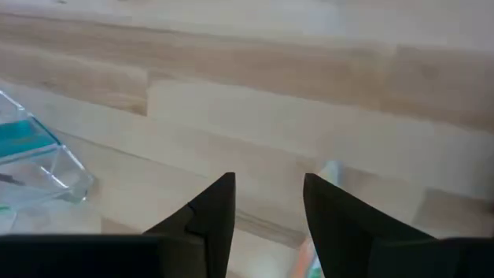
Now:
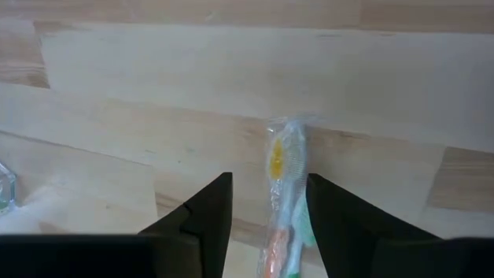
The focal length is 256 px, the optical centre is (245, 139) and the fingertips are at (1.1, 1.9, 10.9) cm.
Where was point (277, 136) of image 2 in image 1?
[322, 170]
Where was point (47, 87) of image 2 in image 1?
[144, 115]
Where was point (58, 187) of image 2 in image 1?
[129, 189]
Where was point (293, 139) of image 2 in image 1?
[332, 173]
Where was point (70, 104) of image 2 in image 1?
[161, 129]
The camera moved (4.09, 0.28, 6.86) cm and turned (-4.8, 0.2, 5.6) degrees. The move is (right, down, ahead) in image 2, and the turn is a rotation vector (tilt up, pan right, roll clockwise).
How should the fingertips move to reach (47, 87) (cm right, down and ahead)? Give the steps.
Same point in image 1: (144, 115)
Lens distortion: small
Corrected for the turn = (144, 115) rotated by (4.8, -0.2, -5.6) degrees = (139, 103)
Parallax in x = 139 - 47 = 92 px
Pixels from centre = 139 - 245 = -106 px
Depth = (focal length · move right - pixels from centre · move ahead) / parallax = (256 · 4.09 - (-106) · 6.86) / 92 = (1047.04 - (-727.16)) / 92 = 1774.2 / 92 = 19.3 cm
Right of the camera ≈ -15.1 cm
Down from the camera ≈ -4.0 cm
Offset = (right, down, depth) - fingertips = (-15.1, -4.0, 19.3) - (1.1, 1.9, 10.9) = (-16.2, -5.9, 8.4) cm
Between the fingers? no
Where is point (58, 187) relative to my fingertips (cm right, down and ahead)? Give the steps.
Same point in image 1: (129, 189)
Lens distortion: small
Corrected for the turn = (129, 189) rotated by (4.8, -0.2, -5.6) degrees = (134, 178)
Parallax in x = 134 - 58 = 76 px
Pixels from centre = 134 - 245 = -111 px
Depth = (focal length · move right - pixels from centre · move ahead) / parallax = (256 · 4.09 - (-111) · 6.86) / 76 = (1047.04 - (-761.46)) / 76 = 1808.5 / 76 = 23.8 cm
Right of the camera ≈ -17.6 cm
Down from the camera ≈ 4.4 cm
Offset = (right, down, depth) - fingertips = (-17.6, 4.4, 23.8) - (1.1, 1.9, 10.9) = (-18.7, 2.5, 12.9) cm
Between the fingers? no
